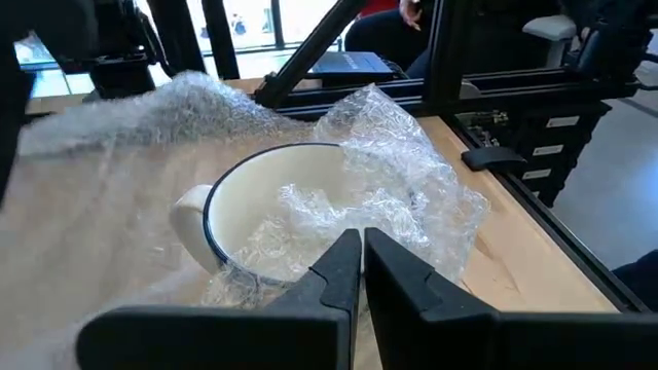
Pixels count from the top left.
How far left/right must the TCP travel to sit in line with the bubble-wrap sheet @ (x=89, y=188)?
Left: 23.9 cm.

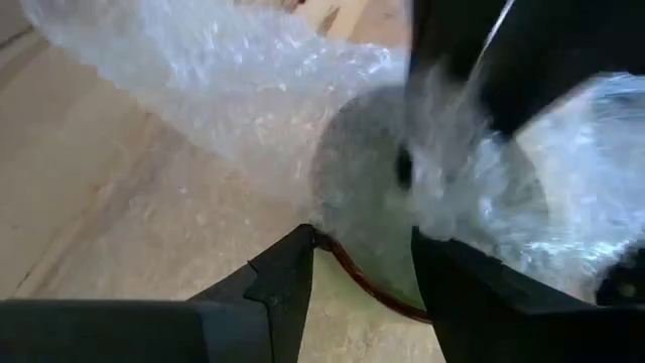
How far left/right must the TCP travel to sit in line with the bubble-wrap sheet @ (x=227, y=66)?
Left: 8.3 cm.

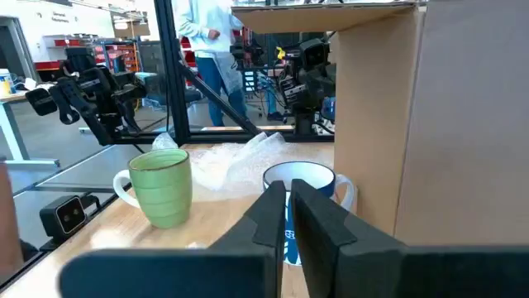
How far left/right must the TCP travel to sit in line with the mug @ (x=159, y=172)?
Left: 15.8 cm.

